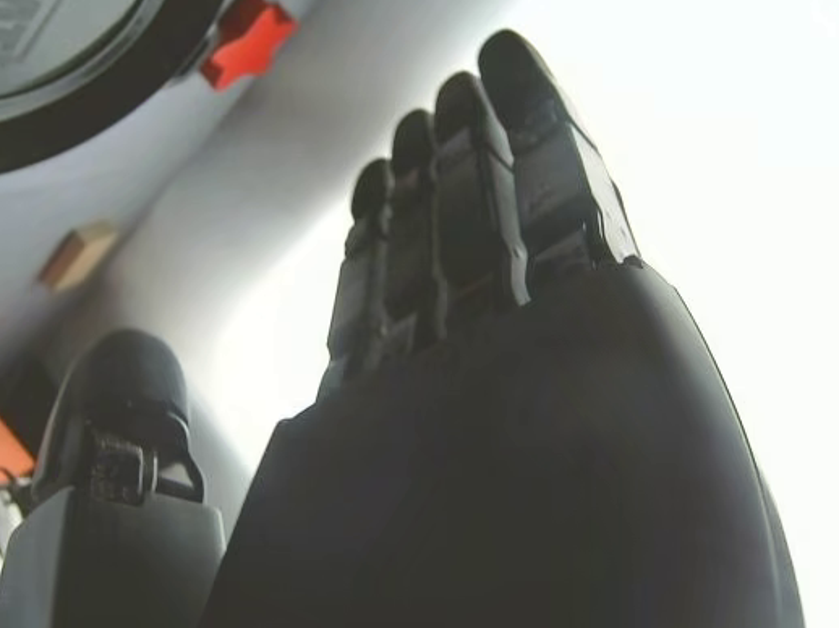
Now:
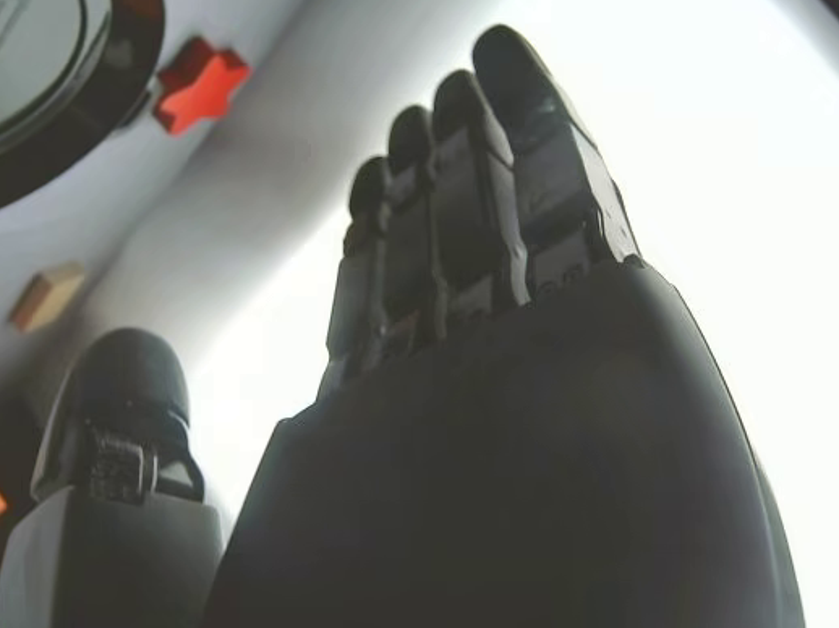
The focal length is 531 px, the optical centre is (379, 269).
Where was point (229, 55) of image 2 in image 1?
[278, 9]
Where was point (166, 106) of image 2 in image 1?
[216, 58]
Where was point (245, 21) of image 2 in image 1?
out of view
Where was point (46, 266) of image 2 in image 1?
[79, 223]
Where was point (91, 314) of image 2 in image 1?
[117, 276]
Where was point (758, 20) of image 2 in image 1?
out of view
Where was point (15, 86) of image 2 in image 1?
[82, 27]
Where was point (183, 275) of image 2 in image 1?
[212, 238]
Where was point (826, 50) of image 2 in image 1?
out of view
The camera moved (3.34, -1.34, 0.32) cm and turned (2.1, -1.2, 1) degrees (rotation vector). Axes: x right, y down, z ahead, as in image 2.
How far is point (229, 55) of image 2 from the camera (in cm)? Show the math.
Match in image 1: (278, 9)
Lens distortion: small
Without the rotation = (278, 9) rotated by (-2.1, 1.2, -1) degrees = (287, 35)
Parallax in x = 287 − 229 = 58 px
Pixels from centre = 287 − 379 = -92 px
Depth = (focal length × move right − pixels from centre × move ahead) ÷ parallax = (531 × 3.34 − (-92) × 0.32) ÷ 58 = (1773.54 − (-29.44)) ÷ 58 = 1802.98 ÷ 58 = 31.1 cm
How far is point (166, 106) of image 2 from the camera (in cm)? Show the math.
Match in image 1: (216, 58)
Lens distortion: small
Without the rotation = (216, 58) rotated by (-2.1, 1.2, -1) degrees = (227, 84)
Parallax in x = 227 − 166 = 61 px
Pixels from centre = 227 − 379 = -152 px
Depth = (focal length × move right − pixels from centre × move ahead) ÷ parallax = (531 × 3.34 − (-152) × 0.32) ÷ 61 = (1773.54 − (-48.64)) ÷ 61 = 1822.18 ÷ 61 = 29.9 cm
